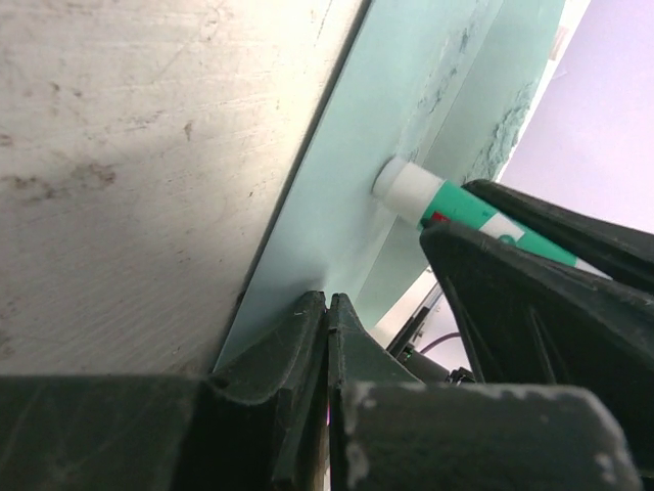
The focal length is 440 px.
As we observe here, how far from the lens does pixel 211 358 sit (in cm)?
11.1

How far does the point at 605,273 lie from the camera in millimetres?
138

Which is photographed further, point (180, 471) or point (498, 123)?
point (498, 123)

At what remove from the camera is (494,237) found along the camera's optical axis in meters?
0.128

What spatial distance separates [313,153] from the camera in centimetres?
10.2

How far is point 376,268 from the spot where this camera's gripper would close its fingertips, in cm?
6.5

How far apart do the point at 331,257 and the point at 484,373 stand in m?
0.063

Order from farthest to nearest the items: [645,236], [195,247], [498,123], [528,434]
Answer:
1. [498,123]
2. [645,236]
3. [195,247]
4. [528,434]

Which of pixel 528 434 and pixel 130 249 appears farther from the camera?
pixel 130 249

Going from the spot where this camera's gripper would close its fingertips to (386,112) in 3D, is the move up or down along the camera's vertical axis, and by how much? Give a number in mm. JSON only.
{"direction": "up", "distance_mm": 57}

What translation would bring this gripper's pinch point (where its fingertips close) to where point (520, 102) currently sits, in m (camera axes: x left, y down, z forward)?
(-0.093, -0.087, 0.059)

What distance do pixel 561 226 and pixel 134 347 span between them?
126 mm

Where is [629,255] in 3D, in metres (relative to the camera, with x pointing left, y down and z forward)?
(-0.093, 0.003, 0.131)

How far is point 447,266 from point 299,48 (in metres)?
0.082

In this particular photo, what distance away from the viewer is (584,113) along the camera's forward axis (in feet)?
1.905

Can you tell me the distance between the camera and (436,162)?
20.1cm

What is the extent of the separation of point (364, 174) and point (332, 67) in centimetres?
4.9

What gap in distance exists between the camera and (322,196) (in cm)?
11.8

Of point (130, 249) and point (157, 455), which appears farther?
point (130, 249)

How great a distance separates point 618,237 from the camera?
0.134 metres

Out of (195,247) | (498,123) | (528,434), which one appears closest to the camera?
(528,434)

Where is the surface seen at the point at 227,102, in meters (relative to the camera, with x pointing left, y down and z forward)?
(0.016, -0.023, 0.071)

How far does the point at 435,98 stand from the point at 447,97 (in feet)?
0.055

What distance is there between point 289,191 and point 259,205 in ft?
0.035

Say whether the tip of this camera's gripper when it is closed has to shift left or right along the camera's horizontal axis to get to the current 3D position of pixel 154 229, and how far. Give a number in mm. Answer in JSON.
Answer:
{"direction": "left", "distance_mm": 27}

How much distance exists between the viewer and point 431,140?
188mm

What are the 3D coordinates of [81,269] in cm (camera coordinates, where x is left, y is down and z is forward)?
(3.4, 0.3, 6.3)
